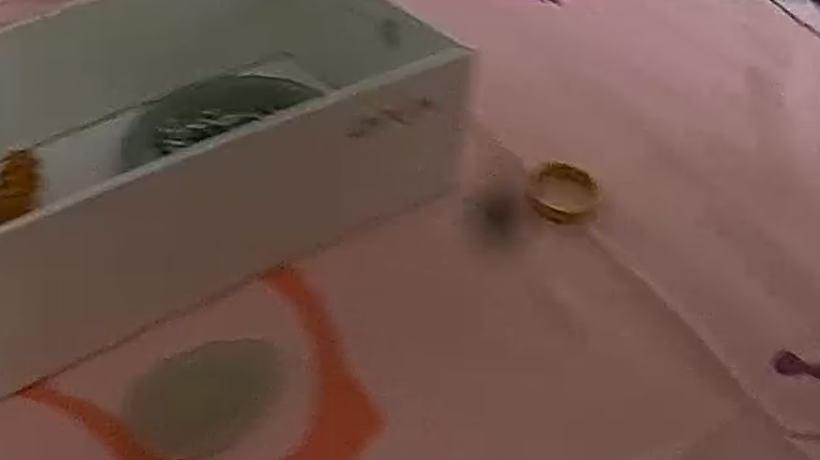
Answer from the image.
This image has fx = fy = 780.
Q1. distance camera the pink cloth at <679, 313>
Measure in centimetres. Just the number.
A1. 18.9

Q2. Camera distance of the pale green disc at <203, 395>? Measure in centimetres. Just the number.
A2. 17.6

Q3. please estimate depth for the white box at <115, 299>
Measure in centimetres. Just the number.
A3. 17.7

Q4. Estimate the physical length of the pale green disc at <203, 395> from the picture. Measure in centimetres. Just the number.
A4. 3.9

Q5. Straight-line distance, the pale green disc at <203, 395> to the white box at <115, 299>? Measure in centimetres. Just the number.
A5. 3.0

